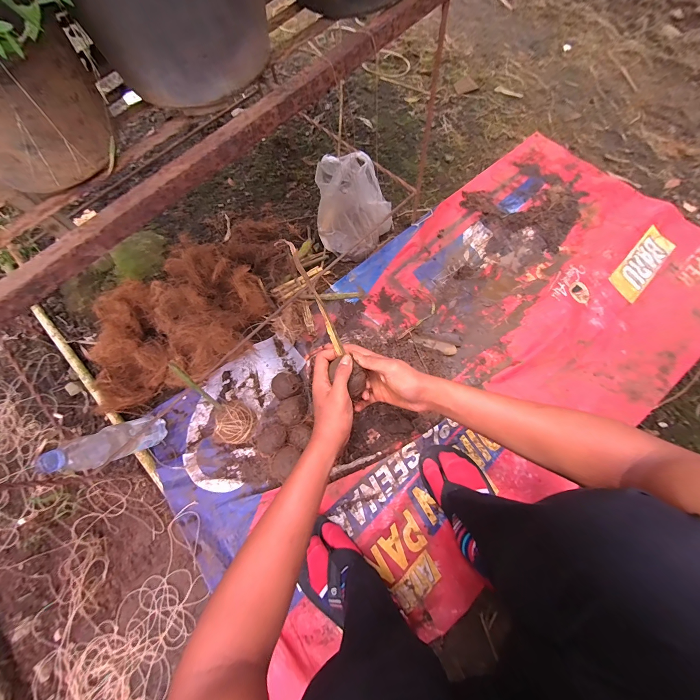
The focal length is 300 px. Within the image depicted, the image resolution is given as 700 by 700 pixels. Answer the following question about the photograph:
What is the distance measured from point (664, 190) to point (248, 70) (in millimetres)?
1193

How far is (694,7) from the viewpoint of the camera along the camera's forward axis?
1.250m

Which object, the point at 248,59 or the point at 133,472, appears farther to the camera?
the point at 133,472

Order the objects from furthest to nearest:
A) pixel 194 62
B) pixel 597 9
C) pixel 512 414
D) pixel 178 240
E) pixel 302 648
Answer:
pixel 597 9
pixel 178 240
pixel 302 648
pixel 512 414
pixel 194 62

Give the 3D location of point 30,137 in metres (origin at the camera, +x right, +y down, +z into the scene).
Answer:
(-0.276, -0.184, 0.263)

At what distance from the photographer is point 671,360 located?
2.300 feet

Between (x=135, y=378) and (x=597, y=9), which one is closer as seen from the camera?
(x=135, y=378)

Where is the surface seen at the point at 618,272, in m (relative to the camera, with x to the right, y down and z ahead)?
(0.701, -0.203, 0.795)

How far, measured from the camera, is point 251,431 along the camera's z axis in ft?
2.234

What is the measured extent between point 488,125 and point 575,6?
0.909 meters

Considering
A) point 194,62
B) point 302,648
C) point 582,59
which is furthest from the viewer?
point 582,59

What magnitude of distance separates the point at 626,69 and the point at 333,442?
169.6 centimetres

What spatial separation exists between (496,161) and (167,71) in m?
0.969

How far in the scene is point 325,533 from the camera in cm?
59.4

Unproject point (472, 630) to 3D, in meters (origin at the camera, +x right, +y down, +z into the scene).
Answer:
(0.222, 0.509, 0.553)

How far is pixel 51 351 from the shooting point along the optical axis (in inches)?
30.48

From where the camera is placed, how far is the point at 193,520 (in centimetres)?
61.7

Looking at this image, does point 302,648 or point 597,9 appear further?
point 597,9

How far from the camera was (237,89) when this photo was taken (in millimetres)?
319

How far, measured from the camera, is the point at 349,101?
1.081 m

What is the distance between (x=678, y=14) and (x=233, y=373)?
221.3 centimetres

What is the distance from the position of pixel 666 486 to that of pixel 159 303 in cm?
89.6

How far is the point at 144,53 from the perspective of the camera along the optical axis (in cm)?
27.0
